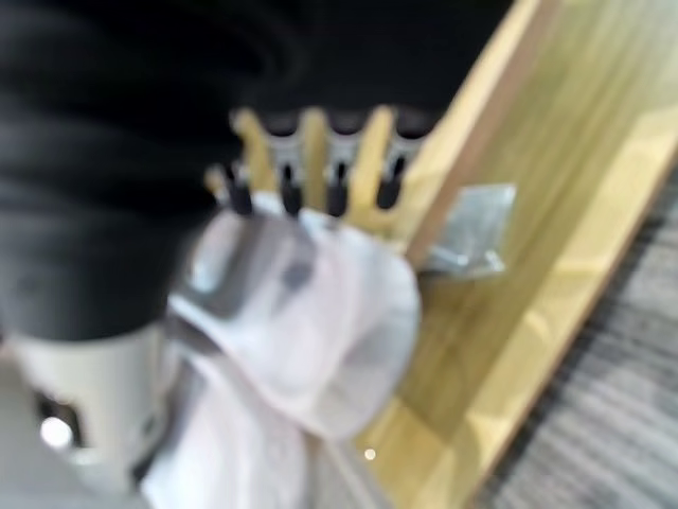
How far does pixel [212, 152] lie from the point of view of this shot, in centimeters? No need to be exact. Estimated at 6 centimeters.
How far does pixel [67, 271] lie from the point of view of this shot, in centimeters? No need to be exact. Estimated at 6 centimeters.
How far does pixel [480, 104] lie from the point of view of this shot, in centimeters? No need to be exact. Estimated at 17 centimeters.
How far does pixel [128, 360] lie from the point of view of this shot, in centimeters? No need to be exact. Estimated at 8 centimeters.
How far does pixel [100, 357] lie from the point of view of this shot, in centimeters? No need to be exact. Estimated at 8 centimeters.
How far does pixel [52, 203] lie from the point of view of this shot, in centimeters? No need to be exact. Estimated at 5 centimeters.
